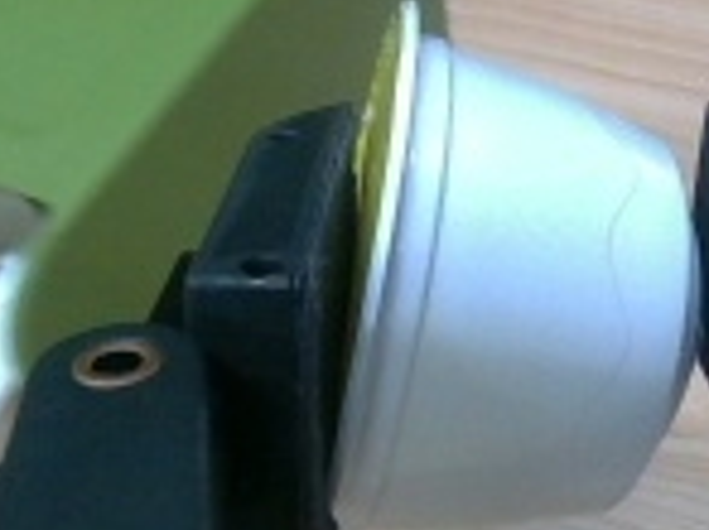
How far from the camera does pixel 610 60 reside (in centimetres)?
33.4

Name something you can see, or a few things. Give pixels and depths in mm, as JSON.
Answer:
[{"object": "white pod", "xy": [513, 281], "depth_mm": 79}]

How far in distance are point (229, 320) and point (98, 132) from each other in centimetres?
7.8

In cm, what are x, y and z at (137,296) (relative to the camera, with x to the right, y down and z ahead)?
(-3.1, 0.4, 15.4)

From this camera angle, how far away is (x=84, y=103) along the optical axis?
0.15 meters

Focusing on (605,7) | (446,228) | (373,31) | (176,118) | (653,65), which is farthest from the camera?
(605,7)

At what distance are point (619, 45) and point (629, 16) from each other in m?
0.02

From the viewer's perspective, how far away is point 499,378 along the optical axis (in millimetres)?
80

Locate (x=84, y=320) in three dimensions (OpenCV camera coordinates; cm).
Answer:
(-3.6, 0.7, 14.3)

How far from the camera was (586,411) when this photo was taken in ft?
0.27

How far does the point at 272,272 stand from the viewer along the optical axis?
0.07 metres

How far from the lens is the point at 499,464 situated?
0.08m

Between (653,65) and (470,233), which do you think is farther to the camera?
(653,65)

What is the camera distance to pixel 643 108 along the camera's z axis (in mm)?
317

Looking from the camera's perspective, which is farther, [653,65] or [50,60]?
[653,65]

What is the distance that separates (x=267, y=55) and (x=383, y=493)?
9.9 cm

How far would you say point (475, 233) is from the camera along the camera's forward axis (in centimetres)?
7.9
